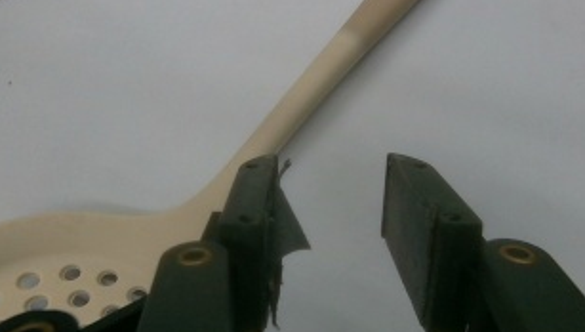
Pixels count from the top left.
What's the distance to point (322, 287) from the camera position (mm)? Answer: 163 mm
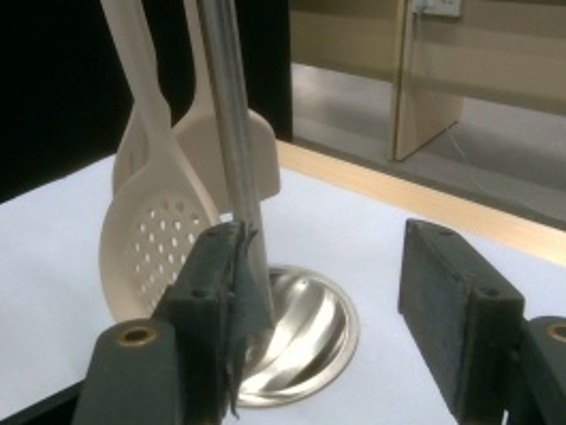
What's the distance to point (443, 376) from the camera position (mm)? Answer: 82 mm
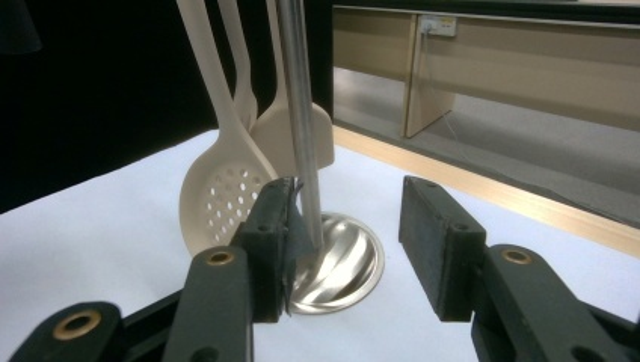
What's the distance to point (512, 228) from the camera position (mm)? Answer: 391 mm
